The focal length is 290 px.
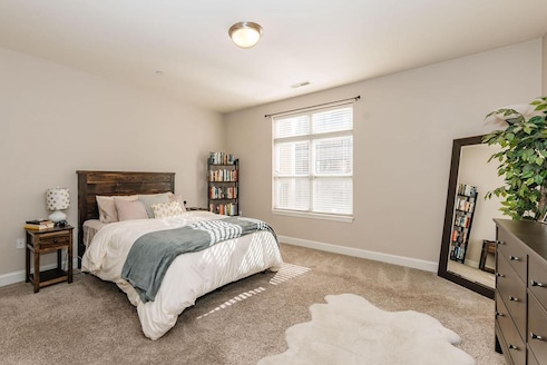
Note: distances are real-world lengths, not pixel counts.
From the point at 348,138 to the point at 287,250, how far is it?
198cm

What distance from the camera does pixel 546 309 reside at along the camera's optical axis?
119 centimetres

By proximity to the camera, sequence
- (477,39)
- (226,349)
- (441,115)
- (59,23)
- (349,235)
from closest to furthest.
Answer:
1. (226,349)
2. (59,23)
3. (477,39)
4. (441,115)
5. (349,235)

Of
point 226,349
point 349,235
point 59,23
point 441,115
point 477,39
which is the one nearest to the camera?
point 226,349

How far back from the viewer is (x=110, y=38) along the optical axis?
268cm

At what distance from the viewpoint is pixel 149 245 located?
2380 mm

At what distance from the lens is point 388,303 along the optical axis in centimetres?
284

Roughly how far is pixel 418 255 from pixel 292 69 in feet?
9.47

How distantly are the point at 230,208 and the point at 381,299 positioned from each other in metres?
3.14

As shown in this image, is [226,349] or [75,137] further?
[75,137]

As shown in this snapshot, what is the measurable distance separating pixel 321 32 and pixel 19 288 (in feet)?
13.3

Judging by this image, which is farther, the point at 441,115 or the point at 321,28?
the point at 441,115

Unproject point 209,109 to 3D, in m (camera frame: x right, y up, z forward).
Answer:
(-1.27, 1.42, 5.42)

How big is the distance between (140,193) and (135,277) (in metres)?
2.05

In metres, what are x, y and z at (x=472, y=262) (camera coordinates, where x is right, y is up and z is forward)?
(2.12, -0.86, 3.35)

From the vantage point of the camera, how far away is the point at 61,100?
325cm

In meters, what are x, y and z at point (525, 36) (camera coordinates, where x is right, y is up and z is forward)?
(2.46, 1.46, 3.13)

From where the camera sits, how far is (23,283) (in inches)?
114

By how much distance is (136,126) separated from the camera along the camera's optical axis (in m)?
4.11

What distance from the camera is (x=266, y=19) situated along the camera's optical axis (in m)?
2.53

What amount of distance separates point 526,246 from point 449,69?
296 cm

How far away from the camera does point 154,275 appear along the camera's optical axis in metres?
2.17

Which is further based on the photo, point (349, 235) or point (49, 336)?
point (349, 235)
